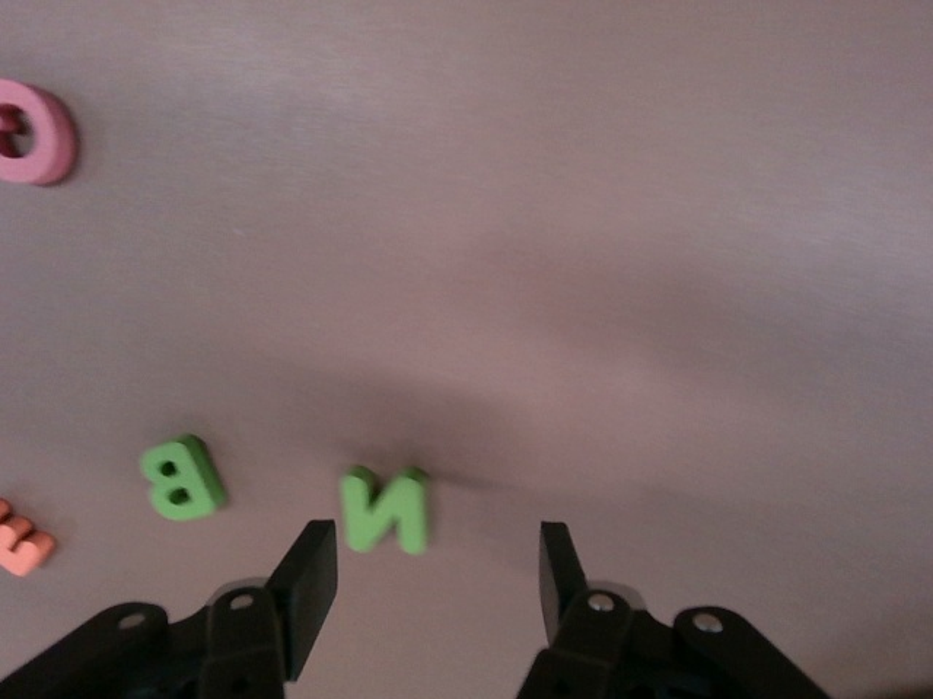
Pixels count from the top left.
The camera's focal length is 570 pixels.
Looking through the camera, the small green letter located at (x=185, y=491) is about 22 cm away.
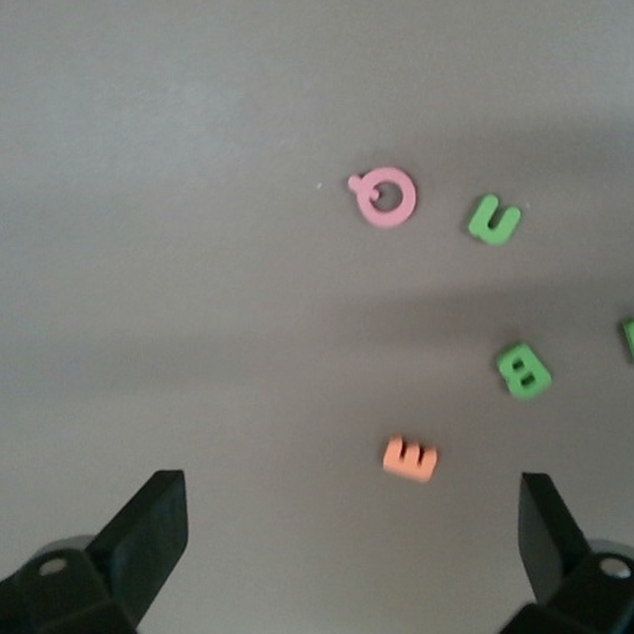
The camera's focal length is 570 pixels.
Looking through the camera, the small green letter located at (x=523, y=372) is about 34 cm away.
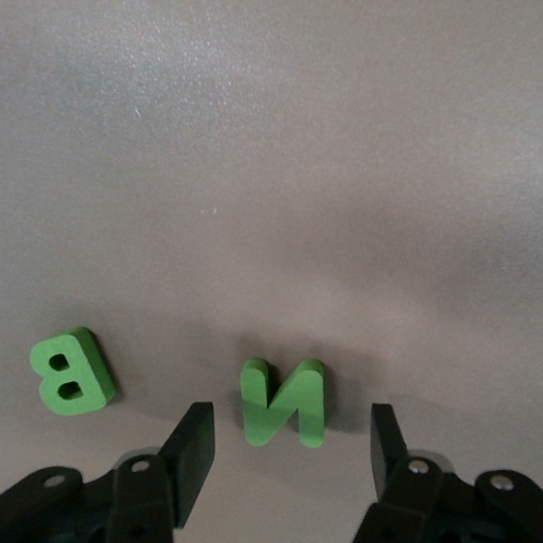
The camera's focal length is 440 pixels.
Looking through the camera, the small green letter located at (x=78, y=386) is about 17 cm away.
